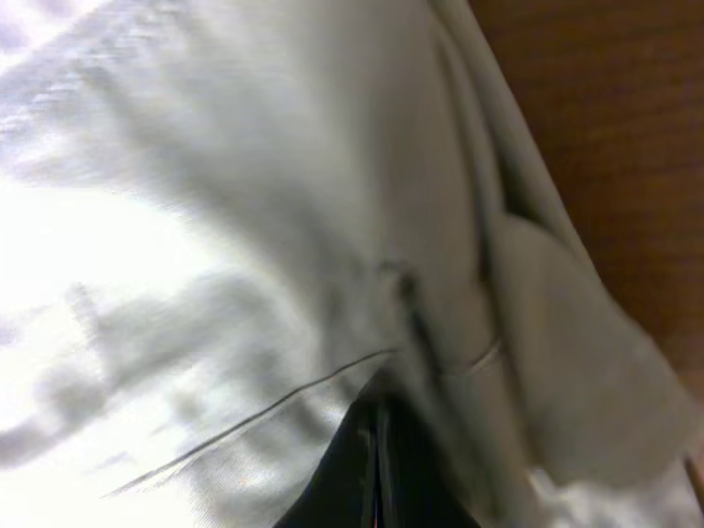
the surface at x=16, y=289 compared to the surface at x=254, y=123, nearer	the surface at x=254, y=123
distance camera to the surface at x=231, y=100	0.096 m
camera depth of the surface at x=319, y=361	0.110 m
farther from lens, the surface at x=517, y=282 or the surface at x=320, y=377	the surface at x=320, y=377
lens-to-surface at x=226, y=242 distance	0.107 m
